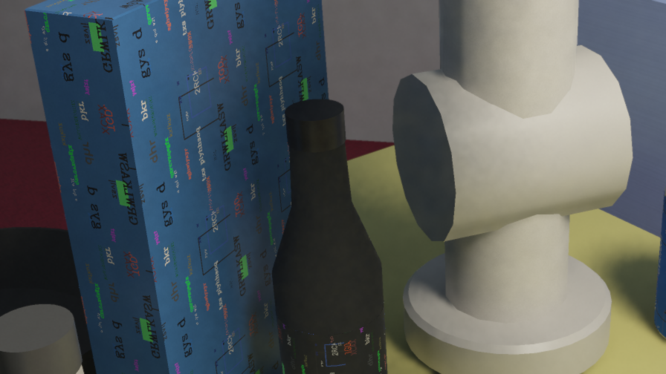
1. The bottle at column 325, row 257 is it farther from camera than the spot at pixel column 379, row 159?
No.
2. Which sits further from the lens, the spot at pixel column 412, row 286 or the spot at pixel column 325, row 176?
The spot at pixel column 412, row 286.
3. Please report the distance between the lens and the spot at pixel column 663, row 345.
72.1 cm.
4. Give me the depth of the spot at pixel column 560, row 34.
61.9 cm.
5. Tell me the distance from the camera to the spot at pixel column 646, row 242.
84.9 cm.
